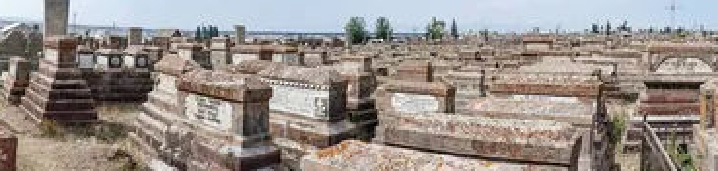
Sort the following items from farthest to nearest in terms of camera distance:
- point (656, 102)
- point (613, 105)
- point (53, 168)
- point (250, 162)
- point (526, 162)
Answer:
point (613, 105) → point (656, 102) → point (53, 168) → point (250, 162) → point (526, 162)

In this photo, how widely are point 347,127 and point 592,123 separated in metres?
3.66

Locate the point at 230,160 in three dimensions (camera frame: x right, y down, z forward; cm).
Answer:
(-125, 73, 742)

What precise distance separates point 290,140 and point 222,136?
2395 millimetres

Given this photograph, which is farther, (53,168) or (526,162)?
(53,168)

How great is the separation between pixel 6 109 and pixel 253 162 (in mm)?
9203

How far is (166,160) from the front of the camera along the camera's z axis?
8.76 m

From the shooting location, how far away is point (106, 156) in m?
10.7

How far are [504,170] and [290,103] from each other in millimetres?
6843

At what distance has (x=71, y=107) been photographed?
43.8 feet

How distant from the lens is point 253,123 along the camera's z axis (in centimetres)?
762

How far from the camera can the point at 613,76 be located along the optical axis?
704 inches

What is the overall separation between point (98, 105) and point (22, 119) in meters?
1.99

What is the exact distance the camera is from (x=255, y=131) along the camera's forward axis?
766 cm

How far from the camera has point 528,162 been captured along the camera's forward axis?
207 inches

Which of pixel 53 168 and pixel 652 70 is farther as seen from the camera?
pixel 652 70

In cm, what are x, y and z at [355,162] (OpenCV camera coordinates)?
(-2, 41, 399)

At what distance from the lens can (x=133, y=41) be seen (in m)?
26.3

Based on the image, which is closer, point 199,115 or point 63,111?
point 199,115

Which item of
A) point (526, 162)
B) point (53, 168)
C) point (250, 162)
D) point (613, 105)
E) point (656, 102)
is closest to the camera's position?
point (526, 162)

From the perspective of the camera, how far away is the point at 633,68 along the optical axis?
19.4m

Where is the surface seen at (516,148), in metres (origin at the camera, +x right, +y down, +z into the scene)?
(1.12, 0.45, 5.25)

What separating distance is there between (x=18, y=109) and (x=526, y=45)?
16641 mm
